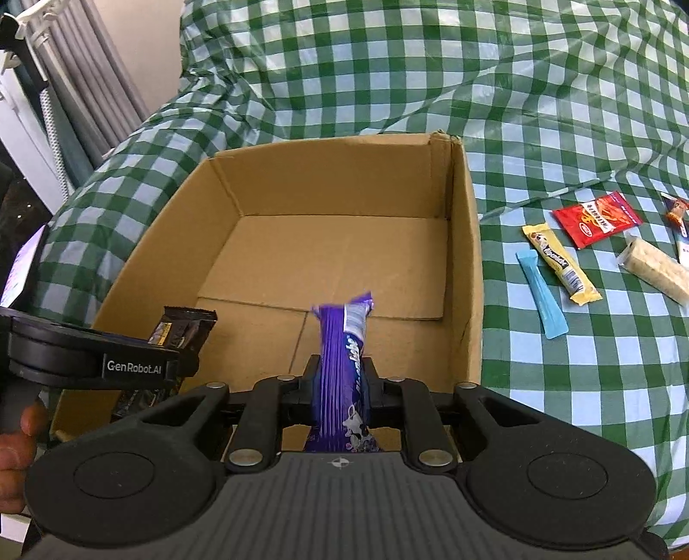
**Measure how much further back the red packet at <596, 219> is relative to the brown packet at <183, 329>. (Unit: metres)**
0.088 m

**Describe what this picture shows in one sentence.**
A black gripper holds a purple wrapped snack over an open cardboard box on a green-and-white checked cloth, with more small packets lying to the right.

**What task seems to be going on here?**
Wrapped snacks are being moved into or out of a container with a gripper.

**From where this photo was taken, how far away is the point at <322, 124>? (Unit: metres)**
0.502 m

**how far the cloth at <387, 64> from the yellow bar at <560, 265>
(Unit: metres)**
0.394 m

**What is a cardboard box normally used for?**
It is normally used for storing or carrying things.

